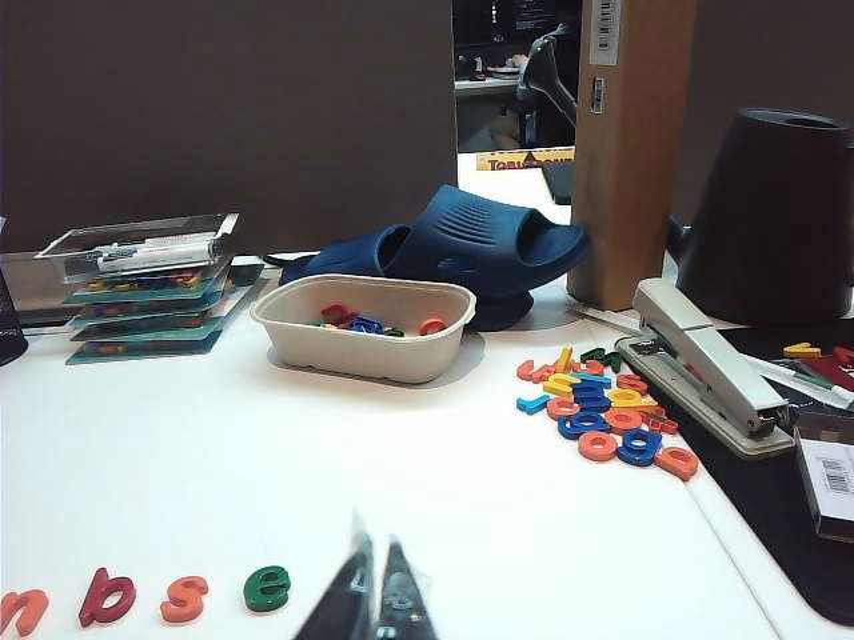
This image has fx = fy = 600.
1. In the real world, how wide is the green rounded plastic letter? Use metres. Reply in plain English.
0.022 m or so.
